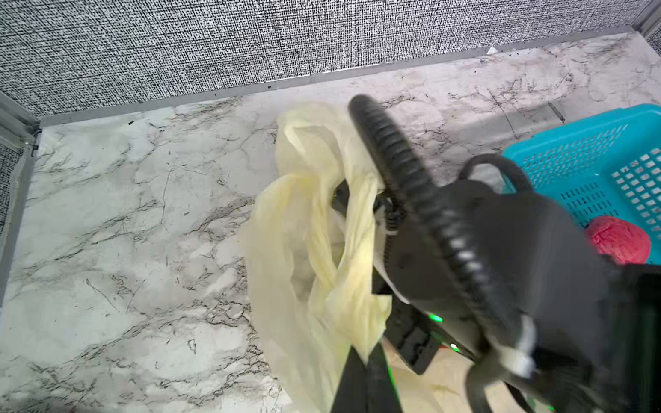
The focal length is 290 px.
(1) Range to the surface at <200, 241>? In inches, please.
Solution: 15.3in.
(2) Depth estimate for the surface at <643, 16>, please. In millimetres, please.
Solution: It's roughly 531mm from the lens.
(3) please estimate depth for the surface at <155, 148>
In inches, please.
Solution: The depth is 17.4in.
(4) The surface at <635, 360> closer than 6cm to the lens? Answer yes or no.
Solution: No.
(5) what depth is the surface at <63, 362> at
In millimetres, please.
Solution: 346mm from the camera.
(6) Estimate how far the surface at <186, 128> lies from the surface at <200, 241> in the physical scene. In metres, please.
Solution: About 0.173m.
